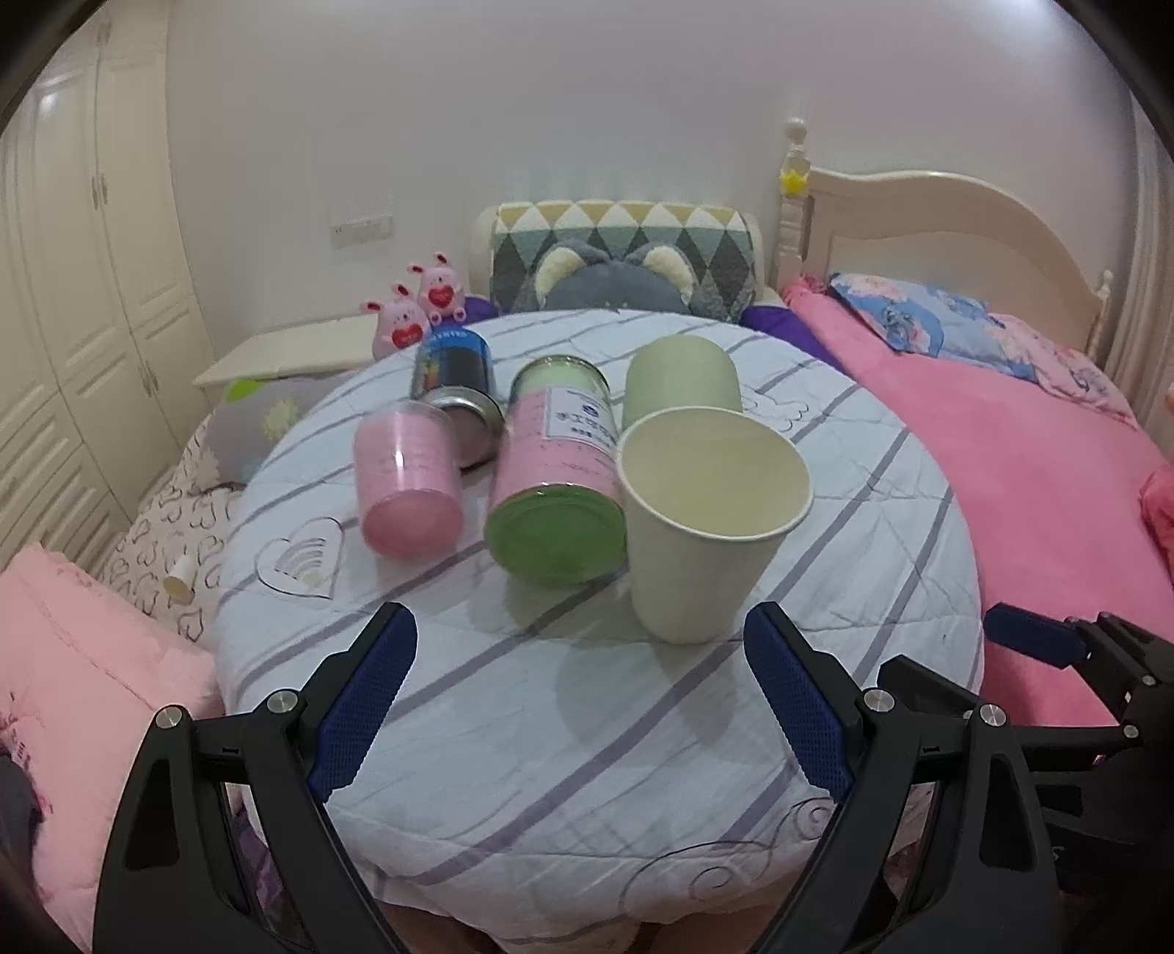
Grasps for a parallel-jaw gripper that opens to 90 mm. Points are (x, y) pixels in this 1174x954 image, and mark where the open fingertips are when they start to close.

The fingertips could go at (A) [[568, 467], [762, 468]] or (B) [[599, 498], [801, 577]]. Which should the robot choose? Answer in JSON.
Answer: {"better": "B", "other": "blocked"}

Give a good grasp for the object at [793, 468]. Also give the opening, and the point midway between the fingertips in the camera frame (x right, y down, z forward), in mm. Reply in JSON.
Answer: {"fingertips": [[596, 495], [814, 545]], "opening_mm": 90, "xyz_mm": [49, 15, 170]}

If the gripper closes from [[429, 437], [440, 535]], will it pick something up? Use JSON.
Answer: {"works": false, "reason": "blocked"}

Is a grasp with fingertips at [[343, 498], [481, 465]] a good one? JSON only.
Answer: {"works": true}

